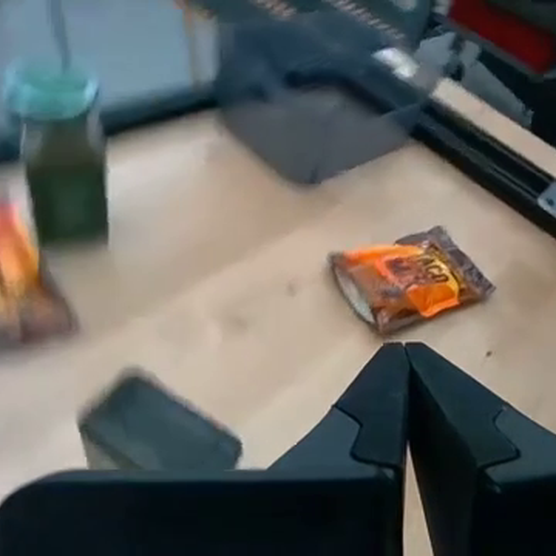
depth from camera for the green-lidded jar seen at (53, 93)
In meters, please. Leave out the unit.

0.260

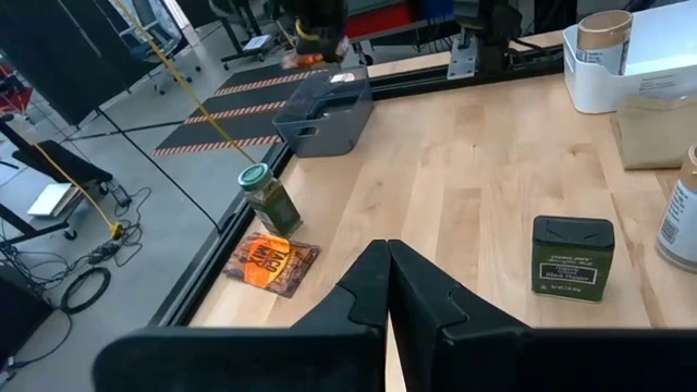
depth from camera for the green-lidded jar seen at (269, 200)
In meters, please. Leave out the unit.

0.475

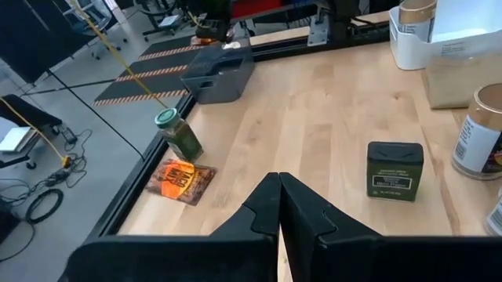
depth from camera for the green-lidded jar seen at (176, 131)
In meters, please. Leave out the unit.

0.461

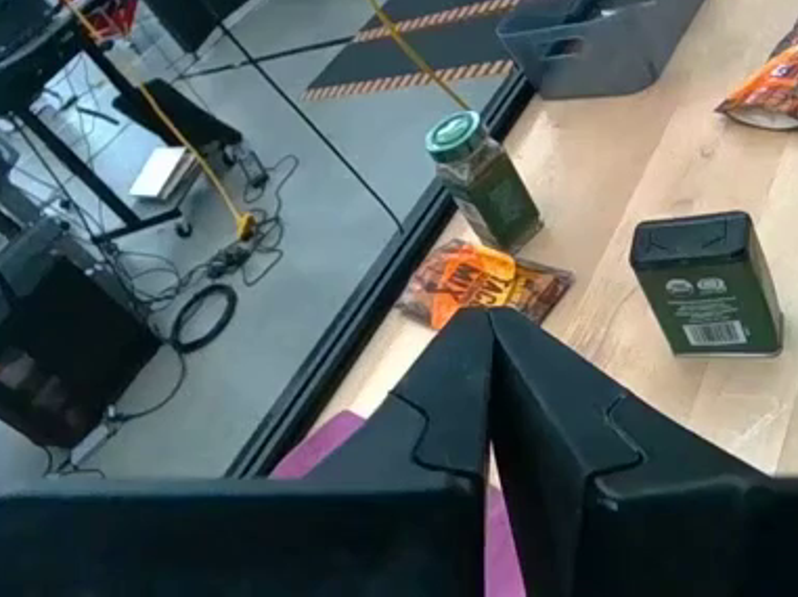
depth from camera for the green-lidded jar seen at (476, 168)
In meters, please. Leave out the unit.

0.484

